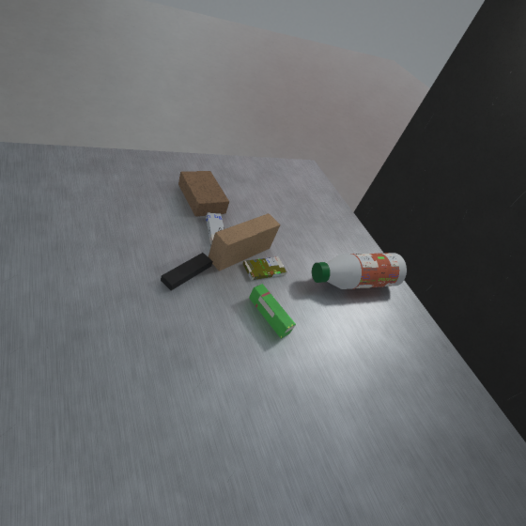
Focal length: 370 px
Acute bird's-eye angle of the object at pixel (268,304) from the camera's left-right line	52°
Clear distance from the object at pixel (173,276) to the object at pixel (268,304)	7 cm
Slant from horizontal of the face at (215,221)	0°
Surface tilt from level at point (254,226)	0°
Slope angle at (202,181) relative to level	0°
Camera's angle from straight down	47°
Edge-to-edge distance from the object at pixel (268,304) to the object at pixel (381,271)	8 cm
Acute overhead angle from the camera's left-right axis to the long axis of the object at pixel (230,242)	42°
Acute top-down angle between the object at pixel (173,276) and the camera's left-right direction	50°
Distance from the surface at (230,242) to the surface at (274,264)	9 cm
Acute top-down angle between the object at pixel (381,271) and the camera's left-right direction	18°
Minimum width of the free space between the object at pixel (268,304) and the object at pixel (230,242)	6 cm
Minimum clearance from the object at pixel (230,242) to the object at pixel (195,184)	7 cm
